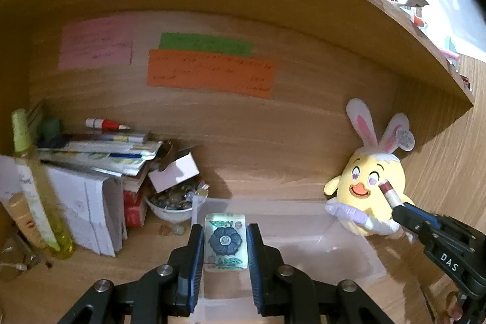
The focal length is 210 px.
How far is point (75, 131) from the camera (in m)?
0.309
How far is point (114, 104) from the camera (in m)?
0.305
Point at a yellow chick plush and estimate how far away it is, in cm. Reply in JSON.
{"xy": [374, 162], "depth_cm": 32.3}
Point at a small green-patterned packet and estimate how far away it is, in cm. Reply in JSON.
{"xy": [225, 252], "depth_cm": 10.8}
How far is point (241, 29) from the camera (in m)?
0.272
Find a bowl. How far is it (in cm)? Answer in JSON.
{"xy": [174, 216], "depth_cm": 31.0}
